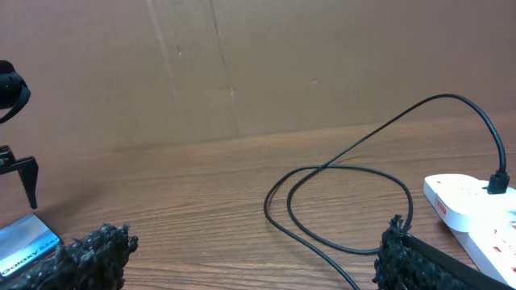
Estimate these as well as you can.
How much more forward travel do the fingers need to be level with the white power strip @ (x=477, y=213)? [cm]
13.0 centimeters.
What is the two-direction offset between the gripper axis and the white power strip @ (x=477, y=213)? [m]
Right 0.214 meters, down 0.094 meters.
